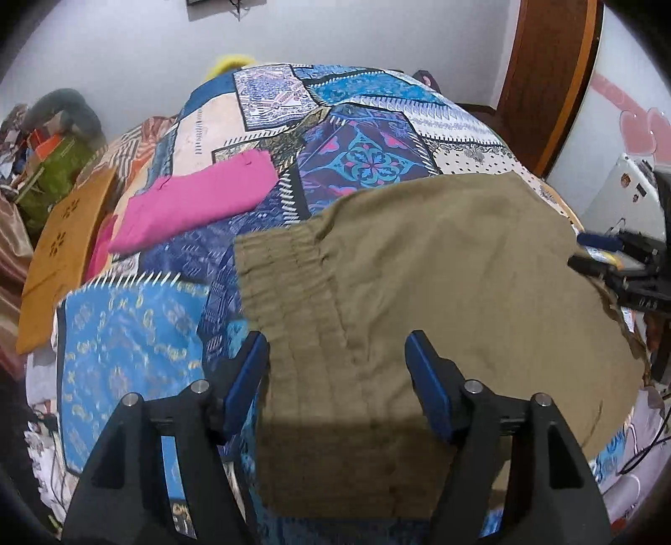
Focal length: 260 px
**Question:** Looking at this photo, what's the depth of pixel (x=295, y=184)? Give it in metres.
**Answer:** 0.277m

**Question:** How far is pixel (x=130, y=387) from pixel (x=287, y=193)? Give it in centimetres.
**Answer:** 25.1cm

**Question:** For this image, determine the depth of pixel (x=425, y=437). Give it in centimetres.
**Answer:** 9.0cm

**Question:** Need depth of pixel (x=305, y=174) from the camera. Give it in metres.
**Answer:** 0.286m

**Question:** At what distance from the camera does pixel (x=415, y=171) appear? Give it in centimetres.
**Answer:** 30.7cm

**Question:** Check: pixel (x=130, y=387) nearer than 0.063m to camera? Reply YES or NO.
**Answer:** NO

